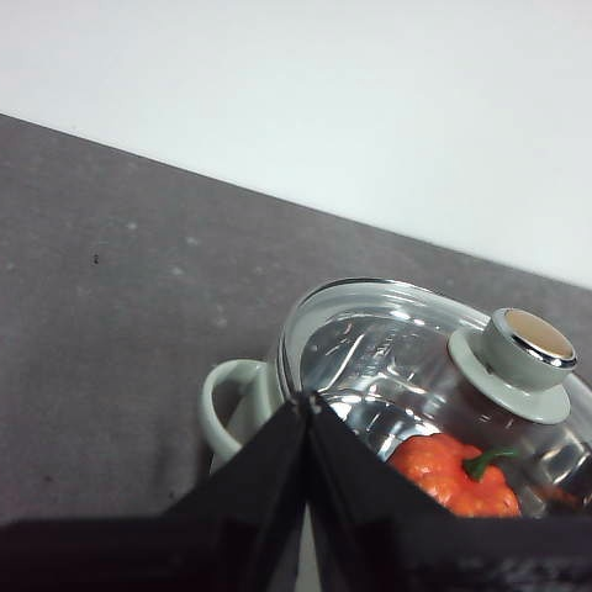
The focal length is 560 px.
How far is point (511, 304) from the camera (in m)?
0.856
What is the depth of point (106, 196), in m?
0.635
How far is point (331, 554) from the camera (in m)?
0.093
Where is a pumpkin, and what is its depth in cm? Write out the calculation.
Pixel: (453, 474)
Opposite edges: (389, 459), (513, 489)
Size in pixels = sqrt((513 - 389)**2 + (489 - 459)**2) = 128 px
True size ~ 7.5 cm
Distance = focal length * true size / size in pixels = 560 * 7.5 / 128 = 32.8 cm
